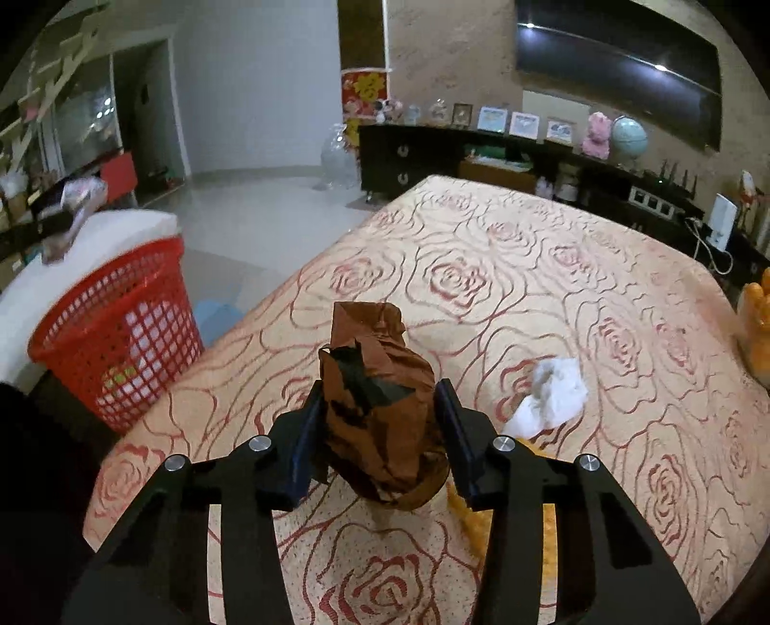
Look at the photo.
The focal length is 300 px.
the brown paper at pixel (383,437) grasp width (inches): 1.5
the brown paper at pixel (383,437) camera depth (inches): 3.8
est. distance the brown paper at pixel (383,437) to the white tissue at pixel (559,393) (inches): 4.5
